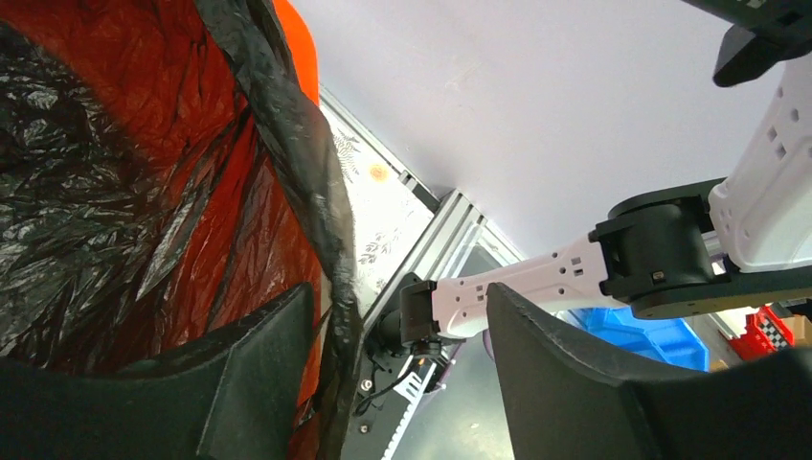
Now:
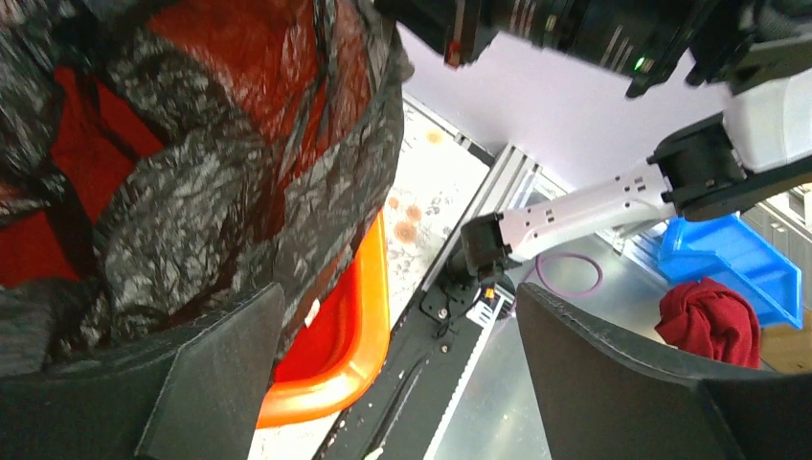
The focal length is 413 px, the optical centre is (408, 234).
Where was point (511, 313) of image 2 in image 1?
[441, 385]
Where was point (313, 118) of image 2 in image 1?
[222, 188]
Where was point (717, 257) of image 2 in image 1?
[644, 335]
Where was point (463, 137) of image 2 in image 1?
[409, 176]
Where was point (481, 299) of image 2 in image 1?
[410, 370]
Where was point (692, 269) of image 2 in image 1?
[620, 343]
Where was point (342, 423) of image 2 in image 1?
out of view
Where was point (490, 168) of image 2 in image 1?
[434, 215]
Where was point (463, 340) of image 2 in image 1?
[387, 417]
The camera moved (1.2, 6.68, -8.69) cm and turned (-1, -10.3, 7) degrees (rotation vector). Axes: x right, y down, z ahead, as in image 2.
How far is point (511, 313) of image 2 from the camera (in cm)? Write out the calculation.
Match in image 1: (441, 385)
Lens distortion: small
Corrected for the turn = (441, 385) rotated by (1, 10.3, -7) degrees = (536, 372)
Shift in y = 372 - 313 = 59 px
Pixels from centre = 372 - 234 = 138 px
Depth = (focal length × move down - pixels from centre × move ahead) / shift = (413 × 6.68 - 138 × (-8.69)) / 59 = (2758.84 - (-1199.22)) / 59 = 3958.06 / 59 = 67.1 cm
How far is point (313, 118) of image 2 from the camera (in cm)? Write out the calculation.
Match in image 1: (222, 188)
Lens distortion: small
Corrected for the turn = (222, 188) rotated by (1, 10.3, -7) degrees = (301, 201)
Shift in y = 201 - 118 = 83 px
Pixels from centre = 201 - 234 = -33 px
Depth = (focal length × move down - pixels from centre × move ahead) / shift = (413 × 6.68 - (-33) × (-8.69)) / 83 = (2758.84 - 286.77) / 83 = 2472.07 / 83 = 29.8 cm
